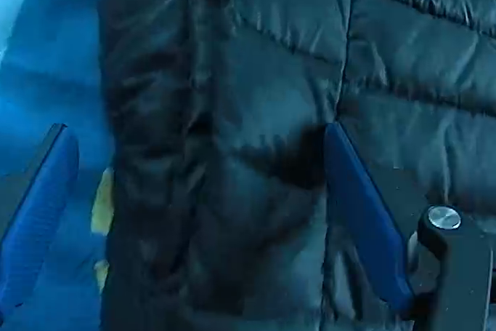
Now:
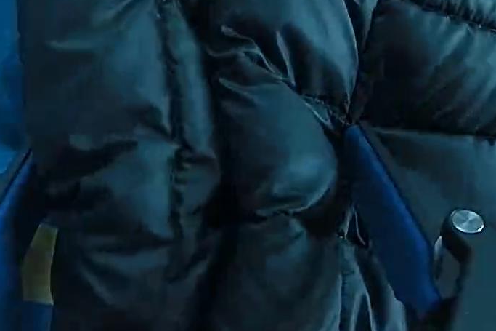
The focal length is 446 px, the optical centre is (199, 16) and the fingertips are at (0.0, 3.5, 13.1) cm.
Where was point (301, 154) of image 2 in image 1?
[285, 114]
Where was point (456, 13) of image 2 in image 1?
[421, 6]
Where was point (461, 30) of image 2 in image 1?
[425, 18]
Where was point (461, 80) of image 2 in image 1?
[427, 63]
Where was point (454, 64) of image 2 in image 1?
[422, 44]
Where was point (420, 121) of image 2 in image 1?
[403, 89]
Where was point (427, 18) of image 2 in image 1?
[395, 8]
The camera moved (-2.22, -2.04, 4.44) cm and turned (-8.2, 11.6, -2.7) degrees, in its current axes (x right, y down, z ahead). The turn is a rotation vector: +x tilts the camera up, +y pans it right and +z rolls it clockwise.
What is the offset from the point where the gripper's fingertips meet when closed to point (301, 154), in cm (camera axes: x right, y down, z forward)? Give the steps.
Same point in image 1: (285, 114)
Lens distortion: small
Without the rotation = (285, 114) rotated by (8.2, -11.6, 2.7) degrees = (190, 49)
Parallax in x = 190 - 301 = -111 px
Pixels from centre = 190 - 199 = -9 px
Depth = (focal length · move right - pixels from centre · move ahead) / parallax = (446 · (-2.22) - (-9) · 4.44) / (-111) = (-990.12 - (-39.96)) / (-111) = -950.16 / (-111) = 8.6 cm
Right of the camera ≈ 2.1 cm
Down from the camera ≈ 2.8 cm
Offset = (right, down, depth) - fingertips = (2.1, 2.8, 8.6) - (0.0, 3.5, 13.1) = (2.1, -0.7, -4.5) cm
Is that point where the fingertips would close? no
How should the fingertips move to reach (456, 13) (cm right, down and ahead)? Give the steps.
Same point in image 1: (421, 6)
Lens distortion: noticeable, but triangulation still works here
Without the rotation = (421, 6) rotated by (8.2, -11.6, 2.7) degrees = (321, -48)
Parallax in x = 321 - 456 = -135 px
Pixels from centre = 321 - 199 = 122 px
Depth = (focal length · move right - pixels from centre · move ahead) / parallax = (446 · (-2.22) - 122 · 4.44) / (-135) = (-990.12 - 541.68) / (-135) = -1531.8 / (-135) = 11.3 cm
Right of the camera ≈ 7.4 cm
Down from the camera ≈ -0.1 cm
Offset = (right, down, depth) - fingertips = (7.4, -0.1, 11.3) - (0.0, 3.5, 13.1) = (7.4, -3.6, -1.8) cm
Is that point where the fingertips would close? no
